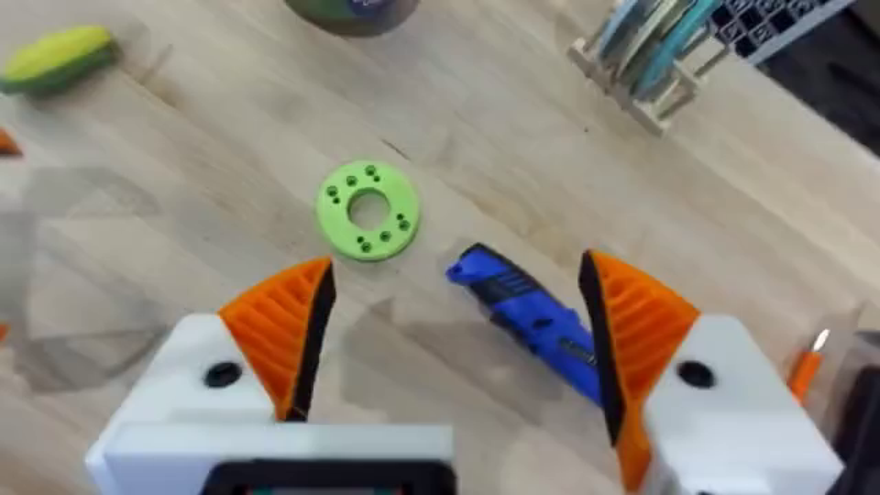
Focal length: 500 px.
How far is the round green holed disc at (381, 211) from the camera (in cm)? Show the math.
Actual span ≈ 8.7 cm
Edges: (316, 211), (418, 211)
Span in pixels = 418 - 316 = 102 px
Distance from the camera = focal length × actual span / span in pixels = 500 × 8.7 / 102 = 42.6 cm
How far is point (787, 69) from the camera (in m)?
1.59
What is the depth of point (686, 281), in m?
0.50
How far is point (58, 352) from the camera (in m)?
0.40
